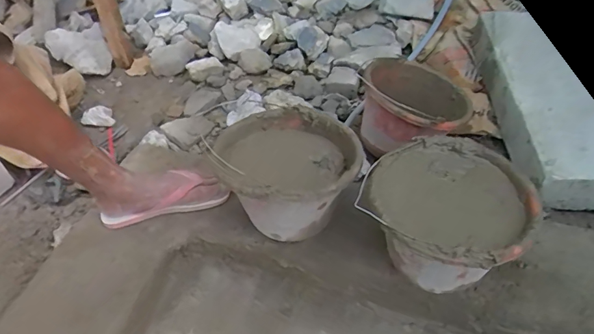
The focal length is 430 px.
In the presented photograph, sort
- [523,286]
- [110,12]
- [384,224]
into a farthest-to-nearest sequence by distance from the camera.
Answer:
[110,12] > [523,286] > [384,224]

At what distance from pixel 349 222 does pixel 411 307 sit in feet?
0.589

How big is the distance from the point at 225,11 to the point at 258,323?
964mm

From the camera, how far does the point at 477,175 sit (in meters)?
0.692

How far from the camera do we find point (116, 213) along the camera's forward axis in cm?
80.4

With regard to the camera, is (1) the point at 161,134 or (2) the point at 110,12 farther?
(2) the point at 110,12

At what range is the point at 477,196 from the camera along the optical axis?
66.0 centimetres

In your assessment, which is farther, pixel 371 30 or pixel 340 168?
pixel 371 30

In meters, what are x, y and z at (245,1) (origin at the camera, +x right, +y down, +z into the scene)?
(-0.164, -0.526, 1.362)

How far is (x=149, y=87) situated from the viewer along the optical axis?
1.229 meters

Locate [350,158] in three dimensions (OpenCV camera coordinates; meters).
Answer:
(0.094, -0.015, 0.749)

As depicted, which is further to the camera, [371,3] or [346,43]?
[371,3]

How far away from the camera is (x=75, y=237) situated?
32.52 inches

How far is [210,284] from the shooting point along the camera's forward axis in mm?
818

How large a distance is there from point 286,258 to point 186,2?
996 mm

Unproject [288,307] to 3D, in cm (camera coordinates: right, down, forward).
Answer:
(-1.5, 26.3, 79.9)

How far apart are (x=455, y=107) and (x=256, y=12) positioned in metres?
0.698

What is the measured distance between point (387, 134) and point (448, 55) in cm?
51.8

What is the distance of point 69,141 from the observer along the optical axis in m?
0.646

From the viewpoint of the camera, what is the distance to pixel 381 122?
88.8 centimetres

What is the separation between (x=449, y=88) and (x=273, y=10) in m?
0.635

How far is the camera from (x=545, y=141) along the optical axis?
2.797ft

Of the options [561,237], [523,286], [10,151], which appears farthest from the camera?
[10,151]
